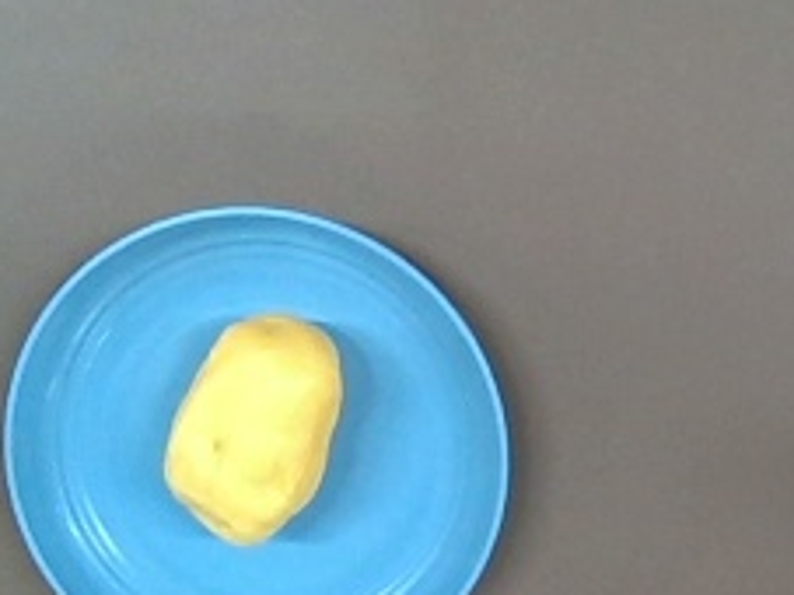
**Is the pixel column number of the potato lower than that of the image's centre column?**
yes

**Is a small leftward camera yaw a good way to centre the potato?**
yes

